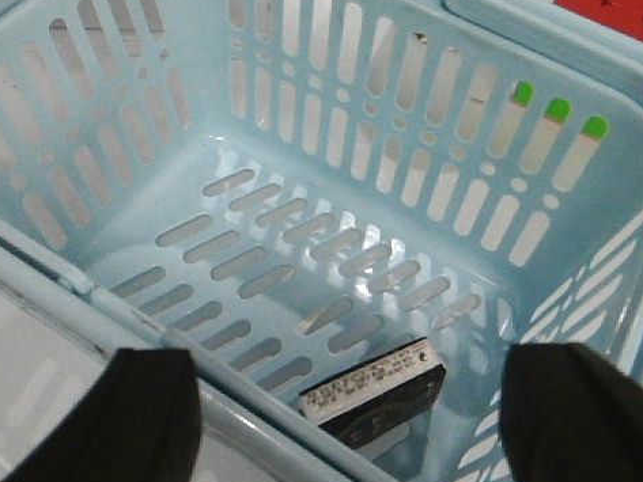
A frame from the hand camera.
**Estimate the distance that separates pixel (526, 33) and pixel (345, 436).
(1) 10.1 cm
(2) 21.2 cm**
(2)

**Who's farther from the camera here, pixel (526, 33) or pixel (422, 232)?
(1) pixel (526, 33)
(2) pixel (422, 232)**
(2)

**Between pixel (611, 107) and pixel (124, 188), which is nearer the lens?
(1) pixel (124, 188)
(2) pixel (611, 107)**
(2)

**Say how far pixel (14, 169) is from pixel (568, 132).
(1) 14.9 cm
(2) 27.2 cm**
(2)

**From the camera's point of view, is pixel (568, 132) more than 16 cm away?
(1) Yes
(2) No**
(1)

